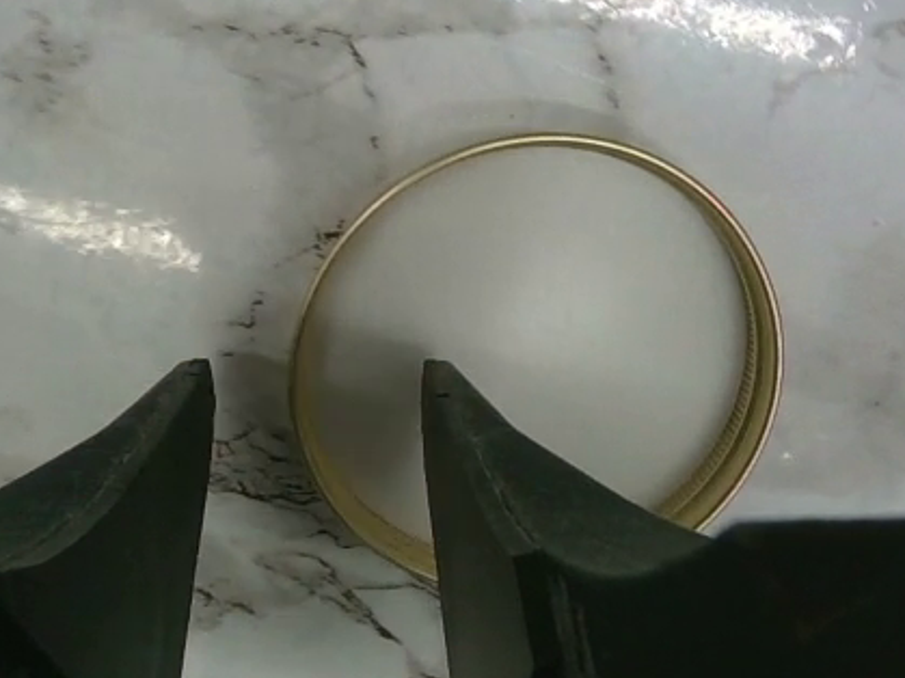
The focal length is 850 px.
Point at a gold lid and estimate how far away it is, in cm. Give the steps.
Pixel: (541, 346)
Edges: (290, 394), (773, 299)
Apparent size = √((773 − 290)² + (394 − 299)²) = 492 px
True size ≈ 9.0 cm
Depth = focal length × true size ÷ apparent size = 850 × 9.0 ÷ 492 = 15.5 cm
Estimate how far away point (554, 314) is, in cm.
15.5
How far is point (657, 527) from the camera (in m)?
0.079
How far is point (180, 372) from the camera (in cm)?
13.8
